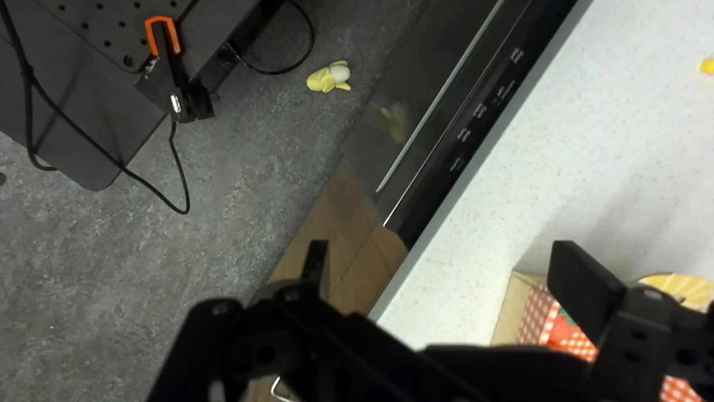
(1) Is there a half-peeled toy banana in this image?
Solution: yes
